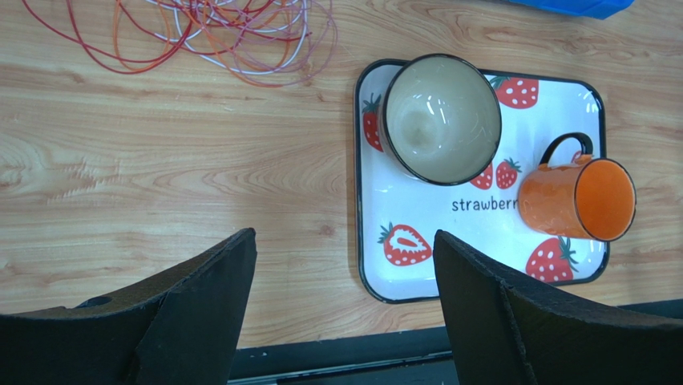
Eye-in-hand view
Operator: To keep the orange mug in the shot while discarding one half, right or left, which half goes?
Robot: Left
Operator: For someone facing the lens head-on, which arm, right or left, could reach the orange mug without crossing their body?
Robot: Left
